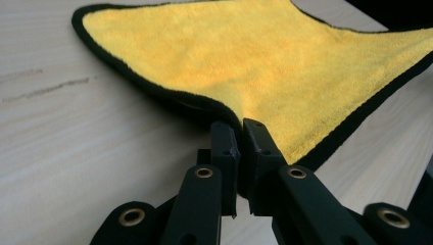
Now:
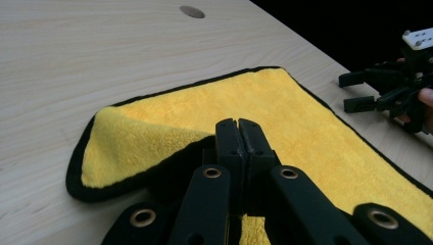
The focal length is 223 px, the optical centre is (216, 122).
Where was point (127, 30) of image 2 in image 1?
out of view
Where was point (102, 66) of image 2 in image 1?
out of view
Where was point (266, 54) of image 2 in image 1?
out of view
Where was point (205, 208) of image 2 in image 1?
on the gripper
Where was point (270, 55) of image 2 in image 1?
out of view
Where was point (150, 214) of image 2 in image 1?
on the gripper
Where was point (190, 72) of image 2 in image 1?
out of view
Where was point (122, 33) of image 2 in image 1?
out of view
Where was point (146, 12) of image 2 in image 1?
out of view
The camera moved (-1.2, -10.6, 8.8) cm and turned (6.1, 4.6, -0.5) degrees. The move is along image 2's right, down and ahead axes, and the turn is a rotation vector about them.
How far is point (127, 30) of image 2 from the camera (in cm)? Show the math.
In image 1: out of view, so can't triangulate
Depth: about 30.6 cm
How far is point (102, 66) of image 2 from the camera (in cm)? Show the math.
In image 1: out of view, so can't triangulate
Depth: about 24.2 cm
